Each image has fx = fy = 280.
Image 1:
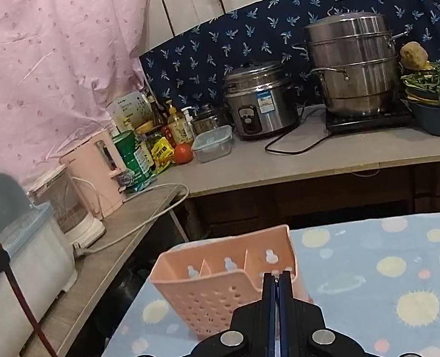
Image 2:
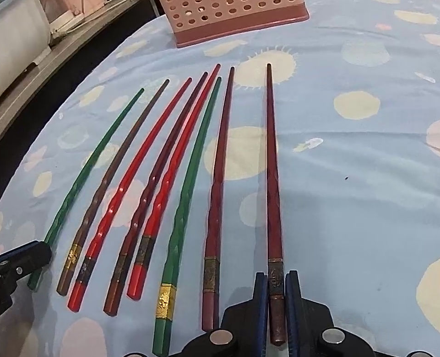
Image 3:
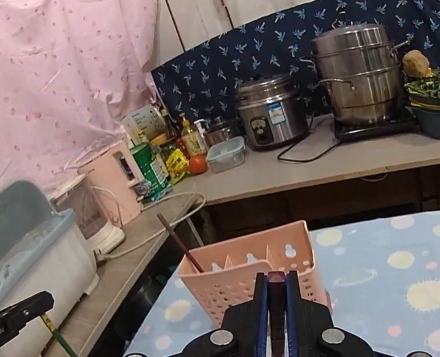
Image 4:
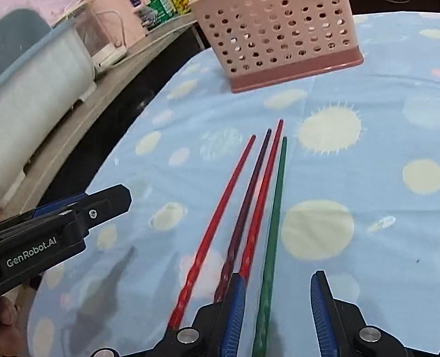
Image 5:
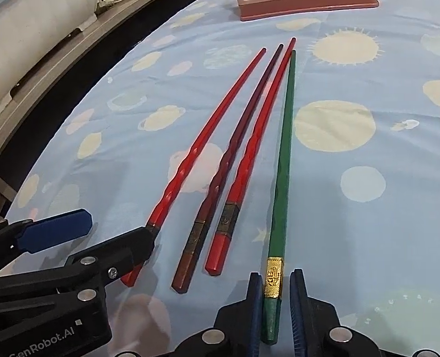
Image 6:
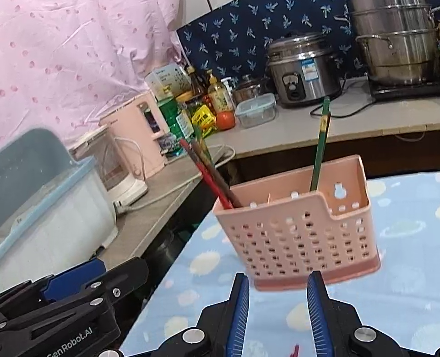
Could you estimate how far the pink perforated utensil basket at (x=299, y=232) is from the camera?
around 317 mm
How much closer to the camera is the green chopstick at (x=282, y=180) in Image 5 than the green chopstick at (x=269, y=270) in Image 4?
30 mm
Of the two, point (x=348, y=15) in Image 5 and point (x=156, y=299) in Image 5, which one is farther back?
point (x=348, y=15) in Image 5
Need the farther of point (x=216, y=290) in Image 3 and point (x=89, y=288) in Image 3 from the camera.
point (x=89, y=288) in Image 3
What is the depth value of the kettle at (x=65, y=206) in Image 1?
around 752 mm
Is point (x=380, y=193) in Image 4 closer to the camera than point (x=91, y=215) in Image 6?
yes
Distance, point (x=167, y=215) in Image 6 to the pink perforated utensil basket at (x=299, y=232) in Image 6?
around 363 mm
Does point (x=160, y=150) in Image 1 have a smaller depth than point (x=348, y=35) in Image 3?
no
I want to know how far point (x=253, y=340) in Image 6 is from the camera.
around 319 mm
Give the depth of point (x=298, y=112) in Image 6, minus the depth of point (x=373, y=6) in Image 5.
682 mm
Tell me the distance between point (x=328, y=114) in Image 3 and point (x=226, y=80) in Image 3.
around 512 mm
